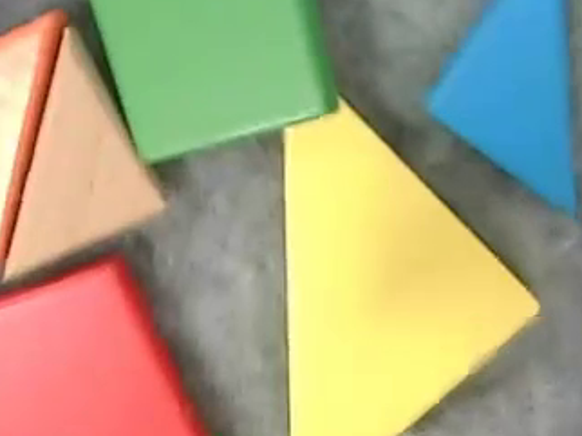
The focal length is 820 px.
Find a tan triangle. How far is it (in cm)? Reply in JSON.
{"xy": [87, 165], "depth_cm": 14.8}
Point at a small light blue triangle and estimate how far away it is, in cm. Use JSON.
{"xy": [521, 75], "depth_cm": 14.1}
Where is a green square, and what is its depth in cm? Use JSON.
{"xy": [208, 29], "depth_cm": 13.6}
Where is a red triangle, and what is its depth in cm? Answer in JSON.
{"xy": [15, 373], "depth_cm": 16.3}
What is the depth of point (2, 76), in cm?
14.1
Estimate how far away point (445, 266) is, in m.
0.157
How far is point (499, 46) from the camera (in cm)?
14.0
